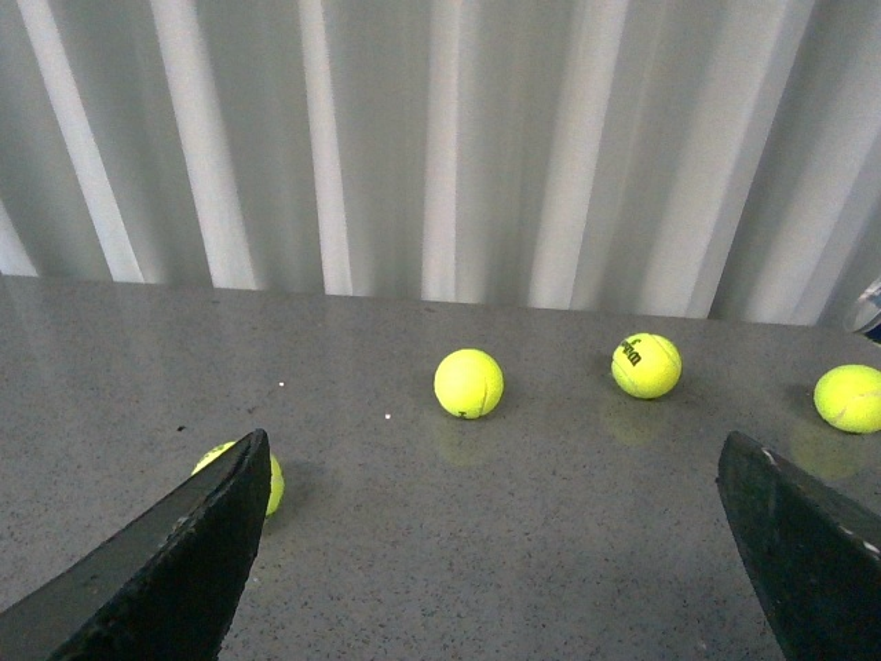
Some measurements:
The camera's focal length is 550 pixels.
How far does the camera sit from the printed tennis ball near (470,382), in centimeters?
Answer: ~51.4 cm.
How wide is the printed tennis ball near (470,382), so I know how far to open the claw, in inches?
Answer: ~2.6 in.
